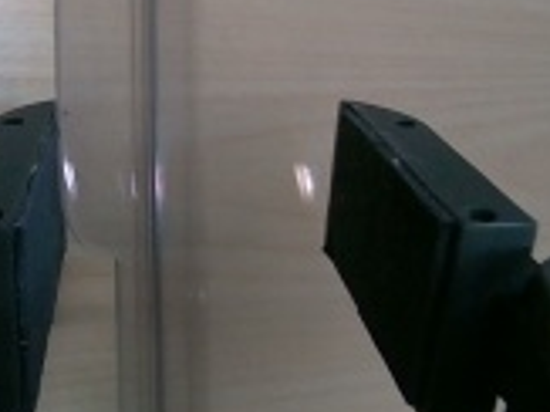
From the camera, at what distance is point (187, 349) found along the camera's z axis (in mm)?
111

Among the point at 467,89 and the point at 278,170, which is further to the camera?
the point at 467,89

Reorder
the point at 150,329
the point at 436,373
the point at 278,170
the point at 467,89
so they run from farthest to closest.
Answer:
the point at 467,89
the point at 278,170
the point at 150,329
the point at 436,373

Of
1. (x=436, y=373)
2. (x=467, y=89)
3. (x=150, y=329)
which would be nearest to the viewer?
(x=436, y=373)

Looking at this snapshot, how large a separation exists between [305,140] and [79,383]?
5.7 centimetres

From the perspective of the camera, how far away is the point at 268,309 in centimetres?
12.5

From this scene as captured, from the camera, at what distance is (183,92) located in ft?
0.388

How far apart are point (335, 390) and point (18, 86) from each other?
7.4 cm

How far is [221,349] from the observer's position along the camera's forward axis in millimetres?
115

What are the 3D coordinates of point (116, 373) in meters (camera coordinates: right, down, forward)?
(-0.023, 0.024, 0.104)

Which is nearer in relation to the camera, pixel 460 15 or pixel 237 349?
pixel 237 349

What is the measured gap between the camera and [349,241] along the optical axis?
0.105 meters

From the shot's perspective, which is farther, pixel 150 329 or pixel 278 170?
pixel 278 170

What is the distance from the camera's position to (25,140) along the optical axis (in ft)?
0.294

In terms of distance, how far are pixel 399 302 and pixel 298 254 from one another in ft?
0.133

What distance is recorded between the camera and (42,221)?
0.084 m

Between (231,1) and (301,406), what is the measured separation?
7.4 cm

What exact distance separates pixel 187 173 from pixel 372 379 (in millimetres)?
50

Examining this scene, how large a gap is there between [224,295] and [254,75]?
0.042 m

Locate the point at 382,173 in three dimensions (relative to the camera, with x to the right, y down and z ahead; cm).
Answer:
(1.3, -0.4, 9.3)

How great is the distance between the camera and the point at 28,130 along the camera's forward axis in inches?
3.69

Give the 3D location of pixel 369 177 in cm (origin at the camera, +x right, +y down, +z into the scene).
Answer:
(1.2, -0.4, 9.7)

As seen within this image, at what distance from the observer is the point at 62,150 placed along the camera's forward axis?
0.325ft
